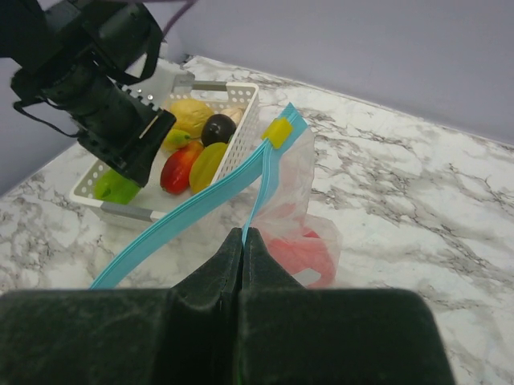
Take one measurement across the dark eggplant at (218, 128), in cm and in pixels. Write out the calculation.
Physical span: about 5.3 cm
Edges: (212, 142), (226, 115)
Apparent span = sqrt((226 - 212)^2 + (142 - 115)^2) = 30 px
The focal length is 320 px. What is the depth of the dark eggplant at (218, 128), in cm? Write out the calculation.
Distance = focal length * physical span / apparent span = 320 * 5.3 / 30 = 56.5 cm
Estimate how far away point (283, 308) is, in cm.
3.4
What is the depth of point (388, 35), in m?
0.51
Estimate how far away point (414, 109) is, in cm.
57.2
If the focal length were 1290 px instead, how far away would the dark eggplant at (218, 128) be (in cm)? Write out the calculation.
Distance = focal length * physical span / apparent span = 1290 * 5.3 / 30 = 227.9 cm
